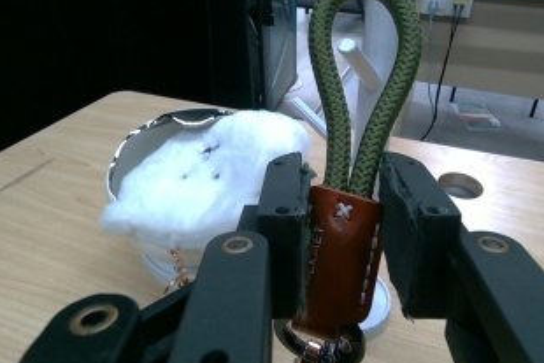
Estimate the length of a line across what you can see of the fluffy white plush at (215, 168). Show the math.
True span ≈ 12.9 cm
Edges: (139, 241), (275, 112)
Span in the image = √((275 − 139)² + (241 − 112)²) = 187 px
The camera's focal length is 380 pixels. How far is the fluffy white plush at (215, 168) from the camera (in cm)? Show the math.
Depth = focal length × true span / span in the image = 380 × 12.9 / 187 = 26.2 cm
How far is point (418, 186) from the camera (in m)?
0.084
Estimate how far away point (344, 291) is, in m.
0.090
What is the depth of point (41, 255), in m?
0.339
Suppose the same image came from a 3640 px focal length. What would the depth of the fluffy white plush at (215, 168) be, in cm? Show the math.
Depth = focal length × true span / span in the image = 3640 × 12.9 / 187 = 251.1 cm
